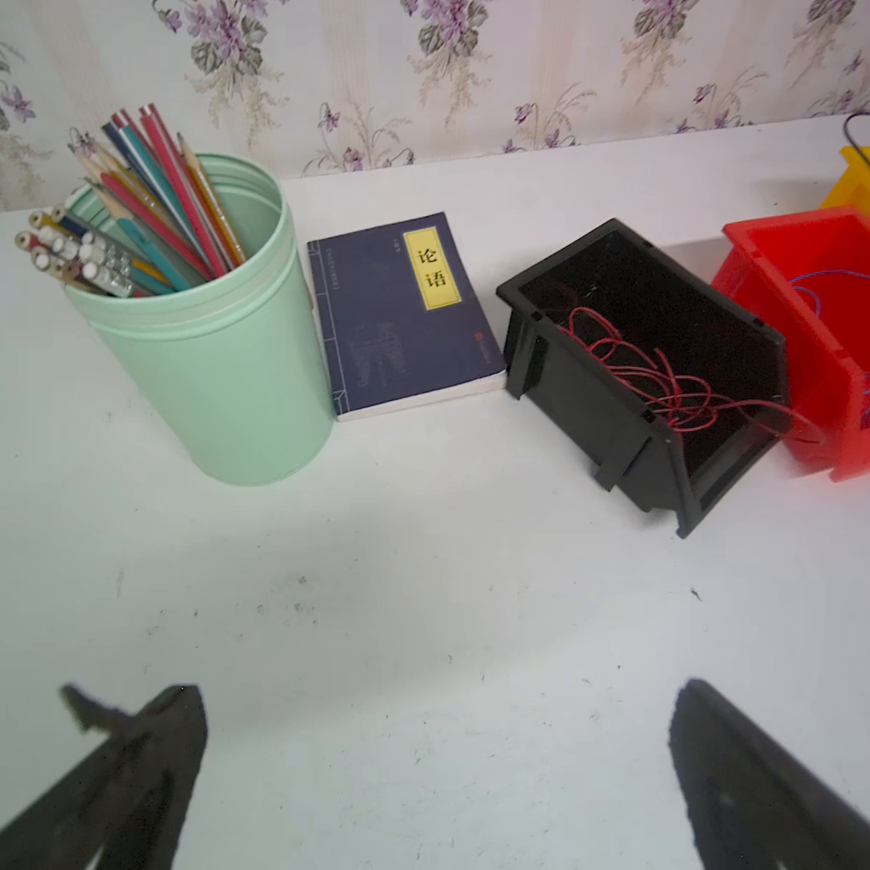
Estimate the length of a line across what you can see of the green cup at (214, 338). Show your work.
Real size: about 9.9 cm
Opposite edges: (143, 393), (302, 272)
Size in pixels = sqrt((302 - 143)^2 + (393 - 272)^2) = 200 px
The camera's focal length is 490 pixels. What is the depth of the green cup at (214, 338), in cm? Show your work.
Depth = focal length * real size / size in pixels = 490 * 9.9 / 200 = 24.3 cm
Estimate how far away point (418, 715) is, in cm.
26.1
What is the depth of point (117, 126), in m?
0.23
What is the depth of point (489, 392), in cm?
37.2
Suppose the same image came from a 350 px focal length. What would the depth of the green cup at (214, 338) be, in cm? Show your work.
Depth = focal length * real size / size in pixels = 350 * 9.9 / 200 = 17.3 cm
